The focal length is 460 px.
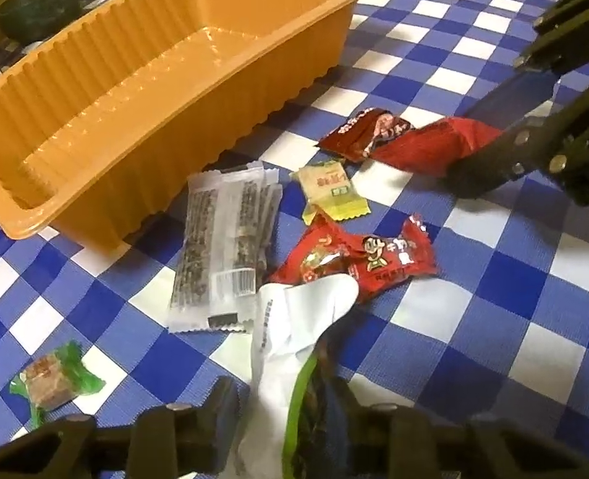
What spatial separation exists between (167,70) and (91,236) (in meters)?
0.20

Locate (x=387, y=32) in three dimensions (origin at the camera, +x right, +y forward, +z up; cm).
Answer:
(7.5, 34.1, 16.8)

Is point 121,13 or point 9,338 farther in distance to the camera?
point 121,13

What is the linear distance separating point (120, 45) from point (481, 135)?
0.988 ft

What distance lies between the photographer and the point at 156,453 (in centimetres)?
7.6

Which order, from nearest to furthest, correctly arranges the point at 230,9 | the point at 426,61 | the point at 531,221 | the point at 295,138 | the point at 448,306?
the point at 448,306, the point at 531,221, the point at 295,138, the point at 426,61, the point at 230,9

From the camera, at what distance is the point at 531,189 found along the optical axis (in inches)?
8.61

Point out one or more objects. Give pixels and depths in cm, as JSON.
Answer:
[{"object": "white-green pouch", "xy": [290, 353], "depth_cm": 15.4}]

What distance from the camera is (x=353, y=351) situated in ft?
0.60

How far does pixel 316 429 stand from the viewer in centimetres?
13.4

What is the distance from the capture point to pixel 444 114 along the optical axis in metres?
0.27

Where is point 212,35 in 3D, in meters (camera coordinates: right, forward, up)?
(-0.073, 0.383, 0.185)

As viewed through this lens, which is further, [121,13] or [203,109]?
[121,13]

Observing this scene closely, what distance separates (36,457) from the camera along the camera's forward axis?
0.07 metres

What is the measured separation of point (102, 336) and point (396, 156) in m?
0.16

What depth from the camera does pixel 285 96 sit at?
0.29 m

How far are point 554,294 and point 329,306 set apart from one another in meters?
0.10

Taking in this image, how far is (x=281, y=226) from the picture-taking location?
230 mm
